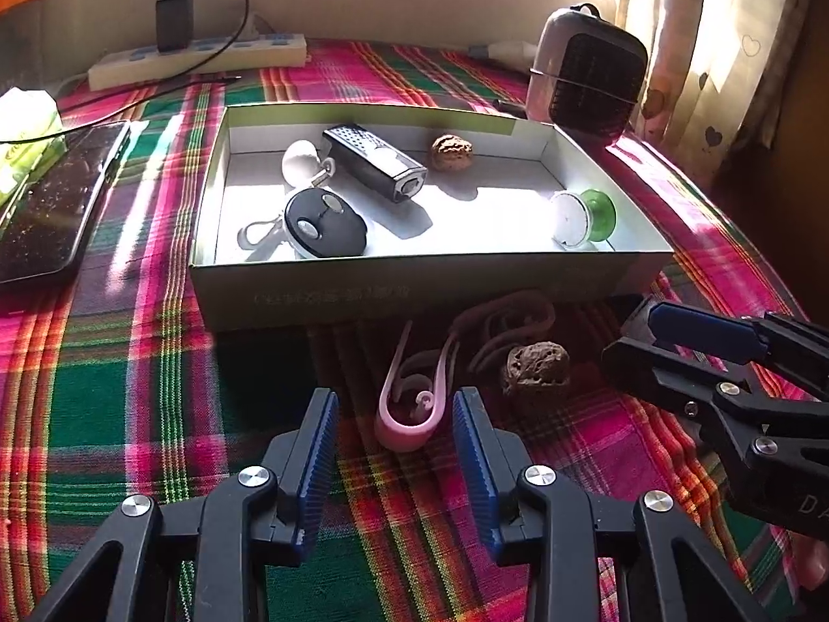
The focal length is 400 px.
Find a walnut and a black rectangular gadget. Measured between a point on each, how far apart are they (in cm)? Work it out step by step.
Walnut: pixel (451, 152), depth ≈ 24.1 cm
Black rectangular gadget: pixel (360, 152), depth ≈ 21.7 cm
Gap in the image plane ≈ 5.6 cm
Depth gap = 24.1 - 21.7 = 2.4 cm
Distance = sqrt(gap in the image plane^2 + depth gap^2) = sqrt(5.6^2 + 2.4^2) = 6.1 cm
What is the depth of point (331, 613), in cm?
9.2
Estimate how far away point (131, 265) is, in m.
0.164
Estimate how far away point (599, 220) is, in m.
0.213
